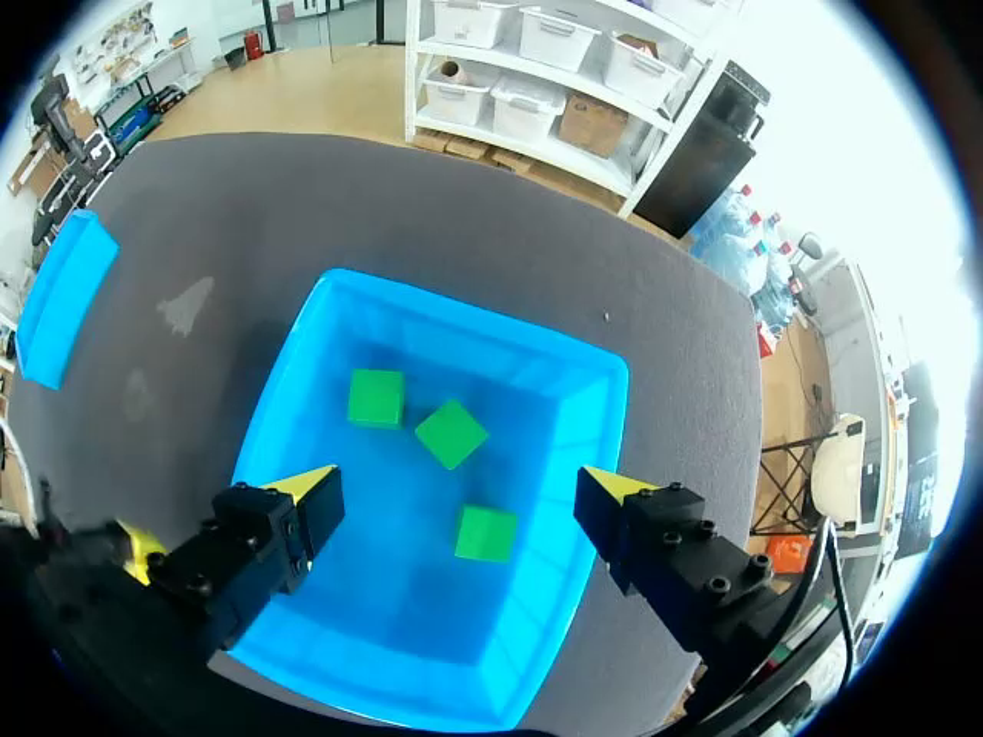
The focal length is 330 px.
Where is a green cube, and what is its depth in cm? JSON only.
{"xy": [452, 433], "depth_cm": 16.8}
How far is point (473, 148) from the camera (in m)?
1.247
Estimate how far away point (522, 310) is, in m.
0.240
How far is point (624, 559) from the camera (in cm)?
6.8
